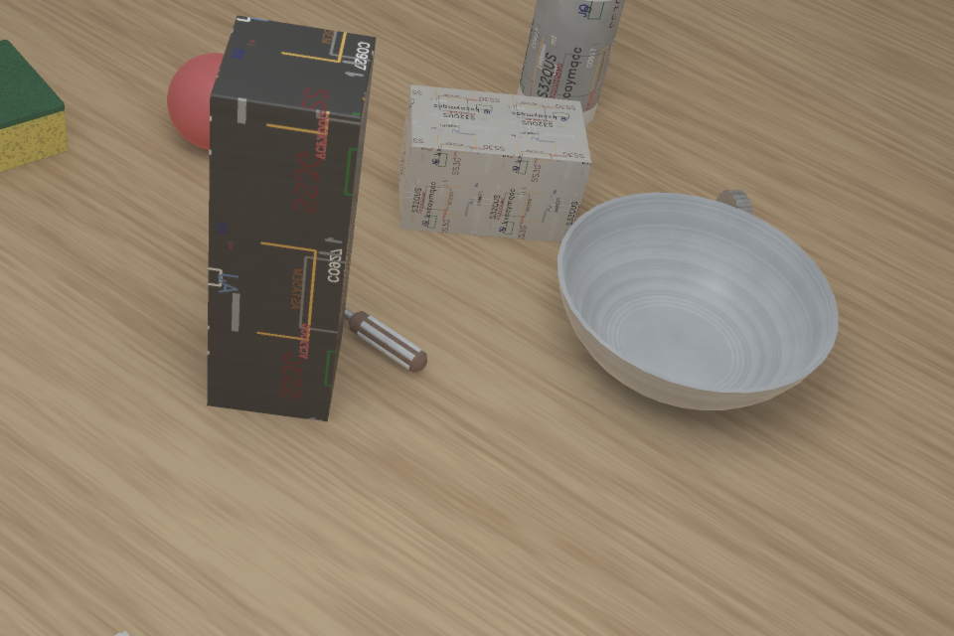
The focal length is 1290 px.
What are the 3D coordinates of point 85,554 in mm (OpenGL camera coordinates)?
(-201, -121, -664)

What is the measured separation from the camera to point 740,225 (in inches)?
33.69

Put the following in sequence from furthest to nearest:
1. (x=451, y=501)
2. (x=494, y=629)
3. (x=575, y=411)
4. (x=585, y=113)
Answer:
(x=585, y=113) > (x=575, y=411) > (x=451, y=501) > (x=494, y=629)

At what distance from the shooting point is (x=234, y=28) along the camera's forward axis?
2.076ft

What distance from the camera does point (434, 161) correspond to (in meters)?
0.839

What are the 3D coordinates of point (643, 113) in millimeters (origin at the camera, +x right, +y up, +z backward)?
(132, 161, -1021)

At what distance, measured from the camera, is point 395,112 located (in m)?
0.972

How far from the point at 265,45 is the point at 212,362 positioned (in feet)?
0.614

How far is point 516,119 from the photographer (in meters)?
0.866

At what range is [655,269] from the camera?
2.841 ft

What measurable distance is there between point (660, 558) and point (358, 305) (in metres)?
0.250

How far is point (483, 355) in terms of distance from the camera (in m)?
0.808

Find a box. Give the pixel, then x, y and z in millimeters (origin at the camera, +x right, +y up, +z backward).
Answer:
[282,213], at (-96, 52, -640)

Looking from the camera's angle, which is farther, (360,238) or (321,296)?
(360,238)

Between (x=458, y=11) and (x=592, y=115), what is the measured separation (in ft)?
0.555

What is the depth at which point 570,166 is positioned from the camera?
847mm

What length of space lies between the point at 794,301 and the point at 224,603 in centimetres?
40.8

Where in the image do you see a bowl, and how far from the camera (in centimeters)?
[695,300], 86.5 centimeters

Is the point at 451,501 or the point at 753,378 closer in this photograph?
the point at 451,501
